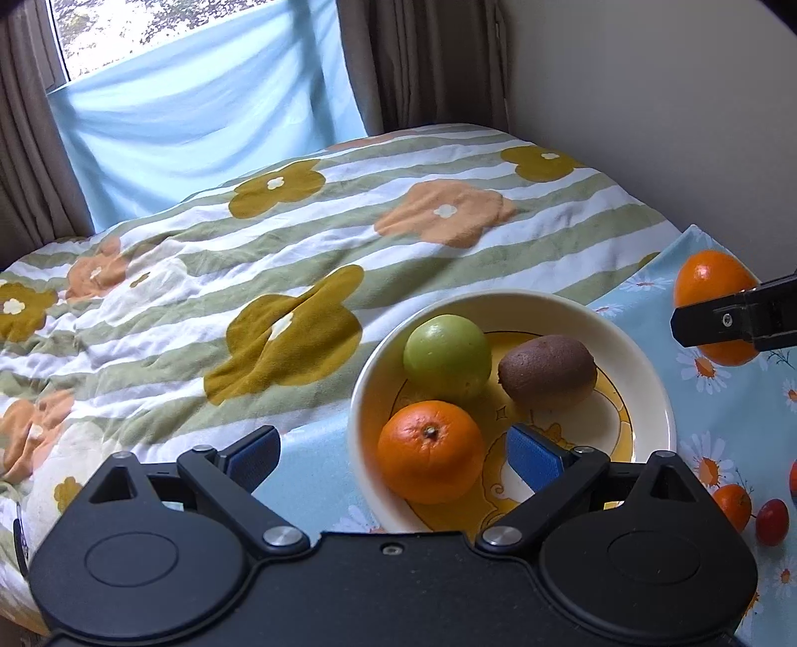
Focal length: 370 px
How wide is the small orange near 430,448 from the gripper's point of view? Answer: ~57 millimeters
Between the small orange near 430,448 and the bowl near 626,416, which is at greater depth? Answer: The bowl
